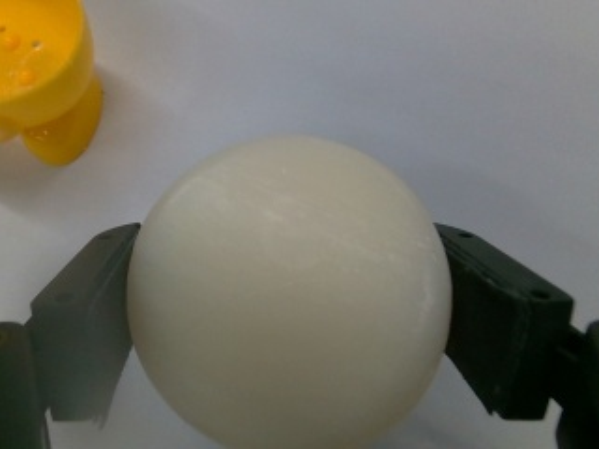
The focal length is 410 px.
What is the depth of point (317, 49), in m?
0.182
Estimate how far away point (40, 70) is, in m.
0.169
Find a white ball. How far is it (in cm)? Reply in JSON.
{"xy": [291, 287], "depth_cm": 7.2}
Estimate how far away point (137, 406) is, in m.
0.148
